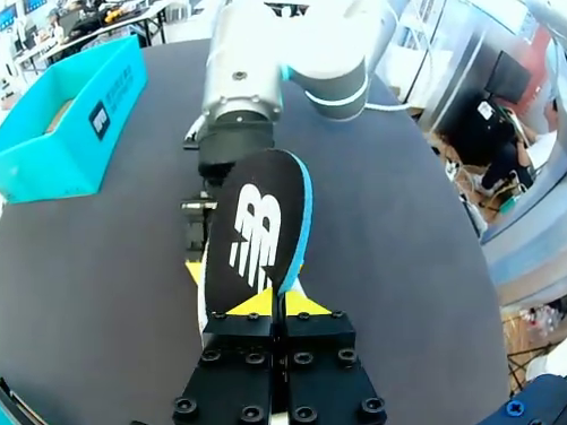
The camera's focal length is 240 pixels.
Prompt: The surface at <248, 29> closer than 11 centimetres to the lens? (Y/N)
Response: N

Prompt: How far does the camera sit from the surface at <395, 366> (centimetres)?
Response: 22.8 centimetres

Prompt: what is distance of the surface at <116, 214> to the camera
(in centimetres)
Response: 29.2 centimetres

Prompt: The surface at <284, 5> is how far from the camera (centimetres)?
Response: 126.2 centimetres

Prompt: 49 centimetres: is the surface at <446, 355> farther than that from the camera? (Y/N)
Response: N

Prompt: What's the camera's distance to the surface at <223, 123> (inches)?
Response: 8.8 inches

